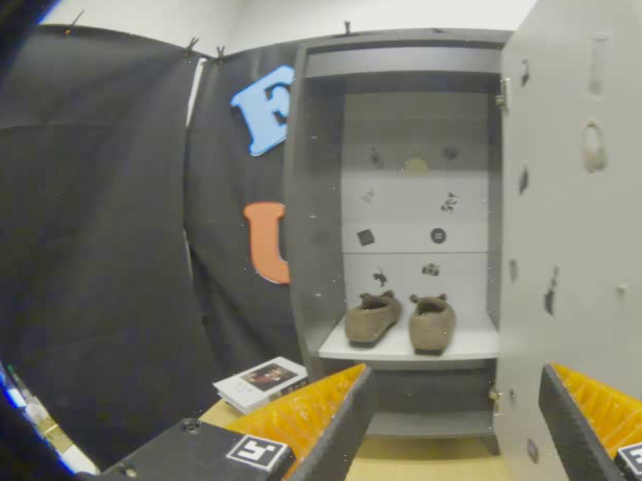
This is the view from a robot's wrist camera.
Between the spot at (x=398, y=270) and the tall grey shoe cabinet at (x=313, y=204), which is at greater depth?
That's the spot at (x=398, y=270).
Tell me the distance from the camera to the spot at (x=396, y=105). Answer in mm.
I'd estimate 780 millimeters.
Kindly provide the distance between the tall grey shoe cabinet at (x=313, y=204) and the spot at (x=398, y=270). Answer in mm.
About 308 millimeters apart.
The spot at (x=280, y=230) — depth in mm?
Approximately 1146 millimeters.
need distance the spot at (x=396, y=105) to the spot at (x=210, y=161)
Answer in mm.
Around 777 millimeters, point to point.
